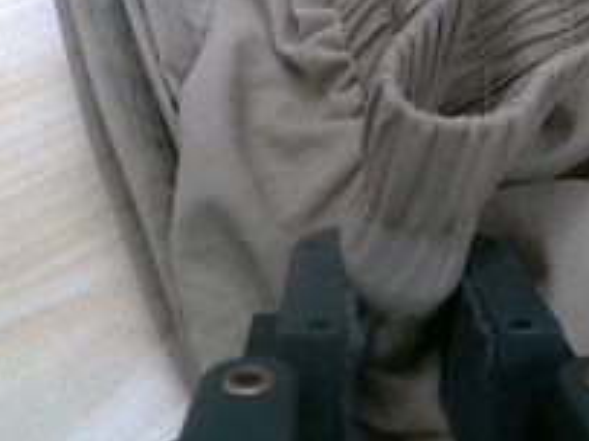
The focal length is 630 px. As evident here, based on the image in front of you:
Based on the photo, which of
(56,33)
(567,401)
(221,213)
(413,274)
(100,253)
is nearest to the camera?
(567,401)

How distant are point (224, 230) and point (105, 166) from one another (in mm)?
48

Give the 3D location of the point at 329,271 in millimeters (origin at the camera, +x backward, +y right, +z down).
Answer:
(-91, 5, 7)

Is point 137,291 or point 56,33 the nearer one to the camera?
point 137,291

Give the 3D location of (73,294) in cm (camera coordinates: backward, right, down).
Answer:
(-15.0, -5.1, 1.7)

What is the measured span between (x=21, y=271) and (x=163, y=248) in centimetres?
3.7

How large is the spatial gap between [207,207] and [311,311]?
0.057 metres

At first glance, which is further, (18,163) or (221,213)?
(18,163)

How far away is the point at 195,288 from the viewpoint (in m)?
0.131

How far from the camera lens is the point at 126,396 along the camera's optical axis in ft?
0.455

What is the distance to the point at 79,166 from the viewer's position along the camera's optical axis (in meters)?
0.169

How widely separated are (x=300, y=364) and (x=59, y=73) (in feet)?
0.460

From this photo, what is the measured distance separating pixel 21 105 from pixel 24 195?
0.030 metres

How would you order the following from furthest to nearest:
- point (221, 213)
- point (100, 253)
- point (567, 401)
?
point (100, 253) → point (221, 213) → point (567, 401)

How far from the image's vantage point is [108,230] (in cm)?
15.8

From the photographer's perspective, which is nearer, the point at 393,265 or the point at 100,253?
the point at 393,265

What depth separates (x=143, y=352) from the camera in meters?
0.141

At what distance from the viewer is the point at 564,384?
0.067 m

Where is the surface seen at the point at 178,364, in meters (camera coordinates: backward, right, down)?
(-0.135, -0.025, 0.031)

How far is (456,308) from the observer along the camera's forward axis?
87 mm

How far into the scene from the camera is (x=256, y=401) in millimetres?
68

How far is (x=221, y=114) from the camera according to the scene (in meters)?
0.145

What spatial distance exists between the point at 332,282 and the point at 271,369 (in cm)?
1.9
